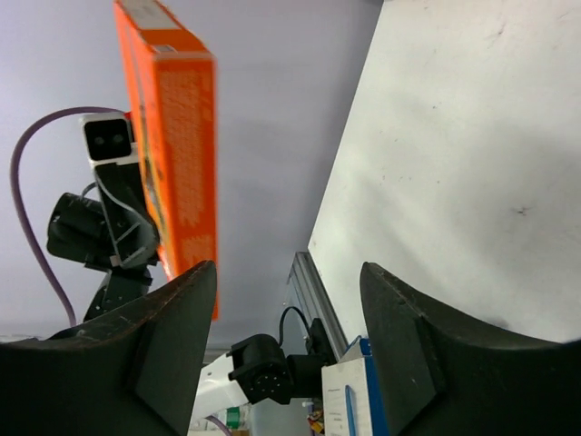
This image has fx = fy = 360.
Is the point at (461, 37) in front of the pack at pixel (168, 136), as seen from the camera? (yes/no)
no
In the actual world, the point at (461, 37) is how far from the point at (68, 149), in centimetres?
The real-world distance between the point at (461, 37) and the point at (68, 149) is approximately 60.0 cm.
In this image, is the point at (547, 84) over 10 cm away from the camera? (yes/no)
yes
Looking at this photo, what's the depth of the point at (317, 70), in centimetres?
The distance between the lens and the point at (317, 70) is 61.8 cm.
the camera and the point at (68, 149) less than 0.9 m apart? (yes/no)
yes
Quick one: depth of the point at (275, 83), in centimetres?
The distance between the lens and the point at (275, 83) is 61.5 cm.
